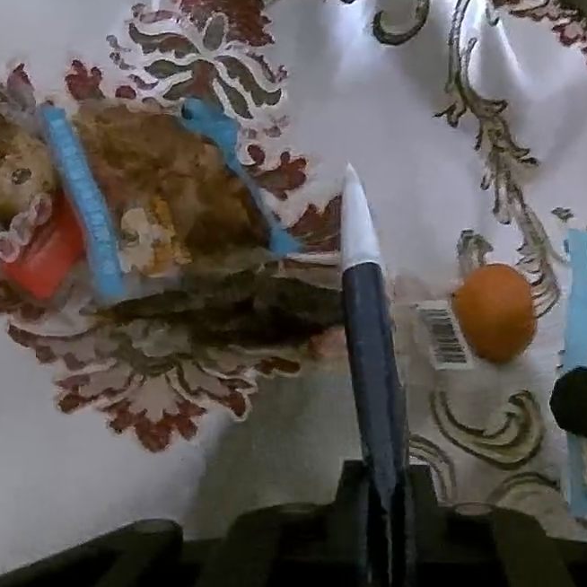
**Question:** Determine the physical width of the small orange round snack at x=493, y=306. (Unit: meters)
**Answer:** 0.031 metres.

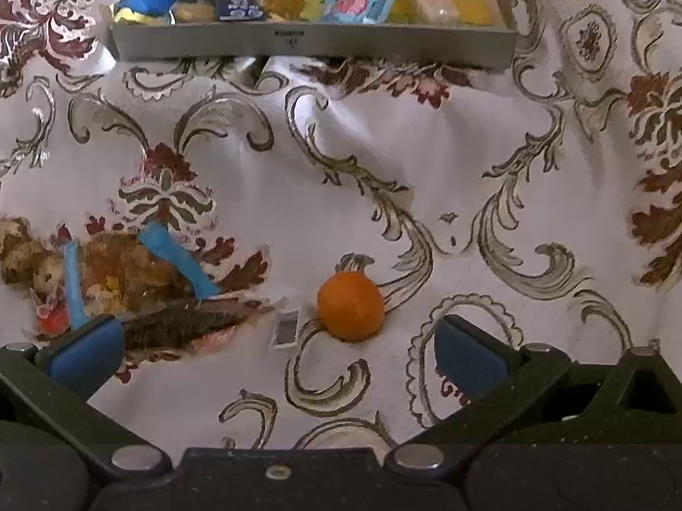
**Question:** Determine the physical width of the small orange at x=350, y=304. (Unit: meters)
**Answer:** 0.035 metres.

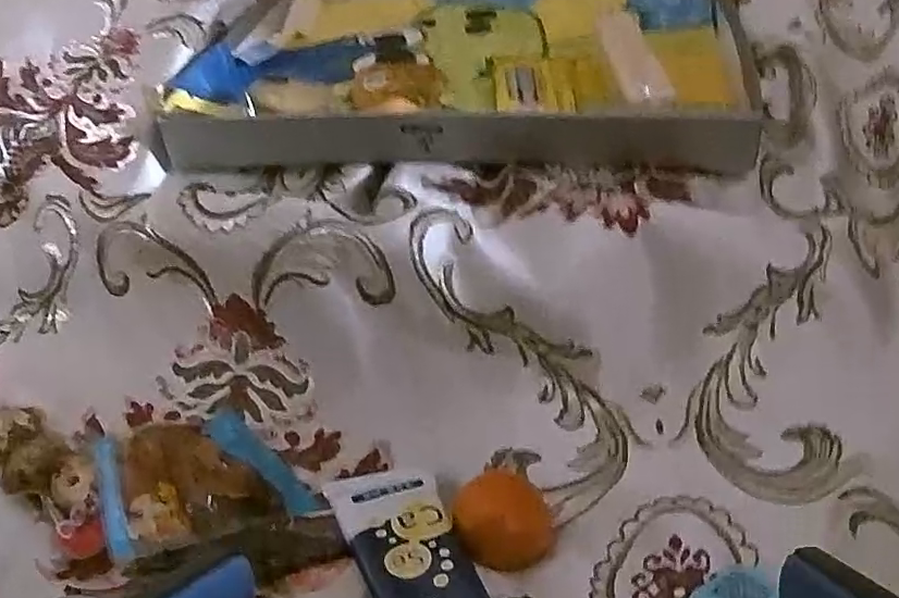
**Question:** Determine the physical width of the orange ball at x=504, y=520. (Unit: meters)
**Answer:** 0.034 metres.

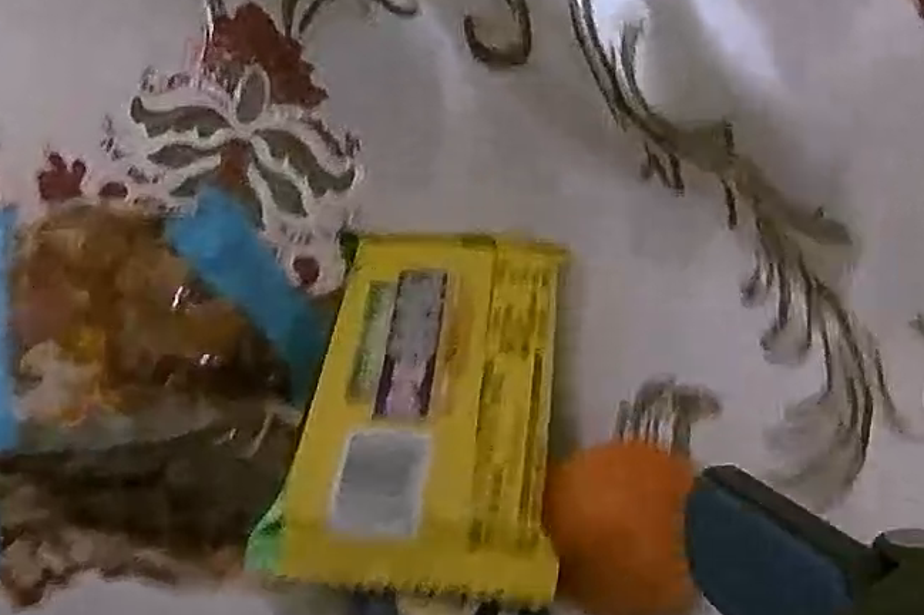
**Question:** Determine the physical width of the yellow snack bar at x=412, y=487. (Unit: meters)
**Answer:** 0.050 metres.

